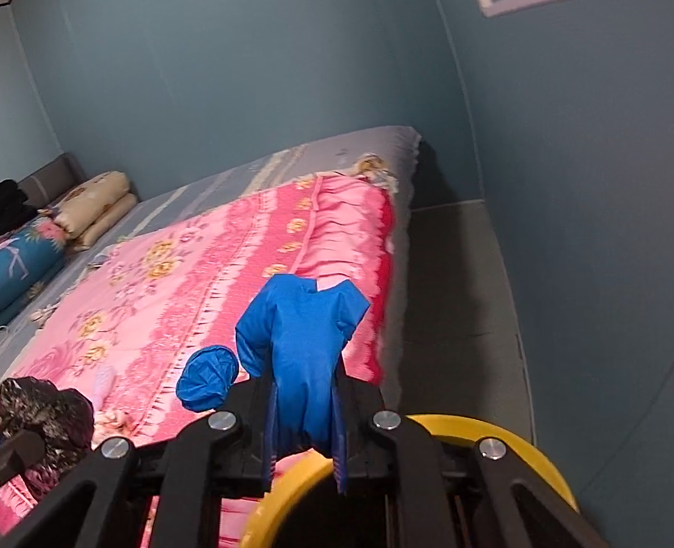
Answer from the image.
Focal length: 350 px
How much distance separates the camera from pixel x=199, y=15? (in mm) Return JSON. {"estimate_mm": 1307}
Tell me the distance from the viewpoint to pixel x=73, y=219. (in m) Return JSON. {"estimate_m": 1.52}
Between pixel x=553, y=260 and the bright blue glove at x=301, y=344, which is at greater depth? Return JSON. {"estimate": "pixel x=553, y=260"}
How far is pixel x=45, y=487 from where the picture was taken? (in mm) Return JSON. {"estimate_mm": 115}
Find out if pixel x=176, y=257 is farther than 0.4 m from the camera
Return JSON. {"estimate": true}
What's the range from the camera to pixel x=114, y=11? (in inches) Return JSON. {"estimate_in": 51}
